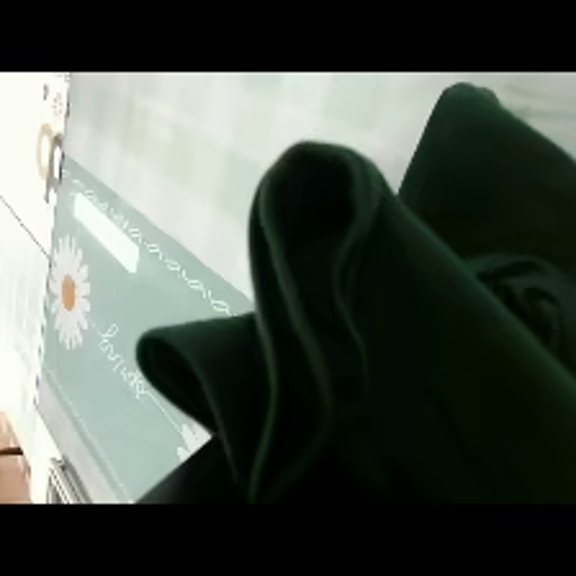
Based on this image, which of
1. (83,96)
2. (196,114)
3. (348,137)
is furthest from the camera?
(83,96)

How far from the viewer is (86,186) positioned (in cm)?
58.3

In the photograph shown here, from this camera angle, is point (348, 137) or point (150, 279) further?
point (150, 279)

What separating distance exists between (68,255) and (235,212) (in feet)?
1.07

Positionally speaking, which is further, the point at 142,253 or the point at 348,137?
the point at 142,253

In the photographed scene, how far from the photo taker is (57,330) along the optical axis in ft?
2.27

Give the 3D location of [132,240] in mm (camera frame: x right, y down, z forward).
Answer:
(-101, -68, 505)

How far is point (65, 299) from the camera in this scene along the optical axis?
0.66 meters

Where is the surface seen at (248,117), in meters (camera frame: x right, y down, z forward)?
(-0.001, -0.124, 0.359)

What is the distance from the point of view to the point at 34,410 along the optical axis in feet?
2.61

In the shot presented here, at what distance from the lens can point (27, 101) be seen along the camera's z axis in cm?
71.6

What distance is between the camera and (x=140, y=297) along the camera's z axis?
50.2 centimetres

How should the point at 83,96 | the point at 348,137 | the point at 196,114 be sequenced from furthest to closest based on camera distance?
the point at 83,96
the point at 196,114
the point at 348,137

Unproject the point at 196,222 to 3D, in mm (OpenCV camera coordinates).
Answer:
(-38, -69, 417)

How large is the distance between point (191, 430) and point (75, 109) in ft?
1.16

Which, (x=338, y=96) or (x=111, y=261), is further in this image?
(x=111, y=261)

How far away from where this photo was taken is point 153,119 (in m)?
0.46

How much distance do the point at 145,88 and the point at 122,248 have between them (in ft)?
0.45

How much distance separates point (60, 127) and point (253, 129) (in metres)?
0.35

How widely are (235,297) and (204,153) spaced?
103 mm

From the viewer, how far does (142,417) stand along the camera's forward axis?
1.702ft

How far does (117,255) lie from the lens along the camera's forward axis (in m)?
0.54

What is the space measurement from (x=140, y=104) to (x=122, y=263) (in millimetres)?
136
